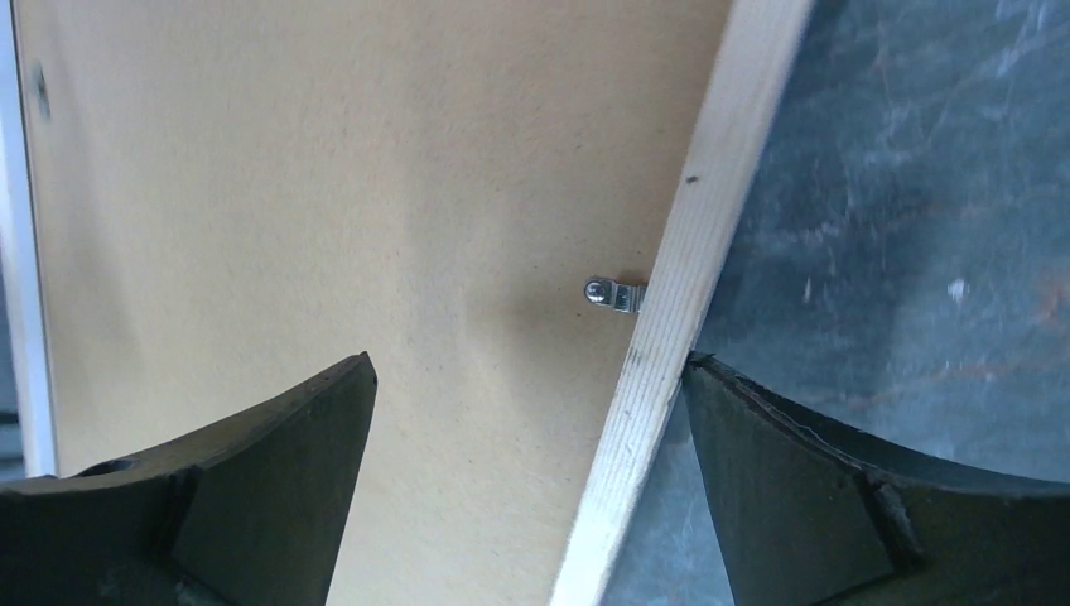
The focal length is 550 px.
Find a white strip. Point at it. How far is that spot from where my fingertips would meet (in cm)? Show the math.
Where the fingertips would meet: at (526, 366), depth: about 15.0 cm
White strip: at (764, 30), depth: about 12.7 cm
Ahead = object depth - fingertip depth = 12.7 - 15.0 = -2.3 cm
Right of the fingertips: about 5.6 cm
Down from the fingertips: about -8.1 cm
Distance = sqrt(ahead^2 + right^2 + down^2) = sqrt((-2.3)^2 + 5.6^2 + (-8.1)^2) = 10.1 cm
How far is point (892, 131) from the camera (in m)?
0.13
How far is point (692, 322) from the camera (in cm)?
14.6
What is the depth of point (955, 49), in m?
0.12
